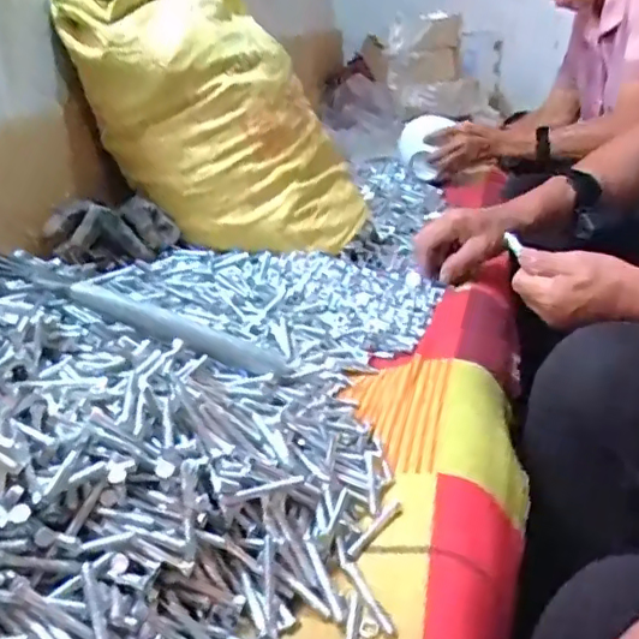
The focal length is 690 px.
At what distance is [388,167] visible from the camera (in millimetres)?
1628

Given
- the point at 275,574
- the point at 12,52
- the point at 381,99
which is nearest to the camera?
the point at 275,574

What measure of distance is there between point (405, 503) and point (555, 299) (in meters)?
0.287

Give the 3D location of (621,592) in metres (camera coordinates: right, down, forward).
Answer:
(0.168, 0.152, 0.386)

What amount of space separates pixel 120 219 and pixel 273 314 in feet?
0.735

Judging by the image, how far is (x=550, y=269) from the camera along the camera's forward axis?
69.6 cm

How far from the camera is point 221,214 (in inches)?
33.93

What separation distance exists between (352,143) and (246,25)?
116.5 centimetres

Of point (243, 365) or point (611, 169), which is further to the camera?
point (611, 169)

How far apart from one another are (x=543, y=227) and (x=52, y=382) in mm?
668

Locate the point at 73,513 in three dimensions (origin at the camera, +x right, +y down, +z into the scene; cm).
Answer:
(-14.6, 11.5, 41.5)

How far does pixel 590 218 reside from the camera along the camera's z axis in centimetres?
88.0

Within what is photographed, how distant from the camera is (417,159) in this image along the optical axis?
1439 millimetres

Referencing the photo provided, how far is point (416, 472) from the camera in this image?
1.782 ft

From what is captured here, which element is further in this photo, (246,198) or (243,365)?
(246,198)

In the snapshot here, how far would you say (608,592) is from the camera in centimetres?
38.9

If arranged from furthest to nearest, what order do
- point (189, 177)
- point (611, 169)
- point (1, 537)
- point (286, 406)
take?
1. point (611, 169)
2. point (189, 177)
3. point (286, 406)
4. point (1, 537)

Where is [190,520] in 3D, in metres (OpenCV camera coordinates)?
(-0.078, 0.121, 0.421)

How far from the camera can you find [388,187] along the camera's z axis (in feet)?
4.629

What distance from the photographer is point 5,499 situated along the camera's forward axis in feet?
1.293

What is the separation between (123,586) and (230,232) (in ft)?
1.799

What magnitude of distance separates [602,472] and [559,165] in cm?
101.7

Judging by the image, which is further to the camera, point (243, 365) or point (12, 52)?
point (12, 52)
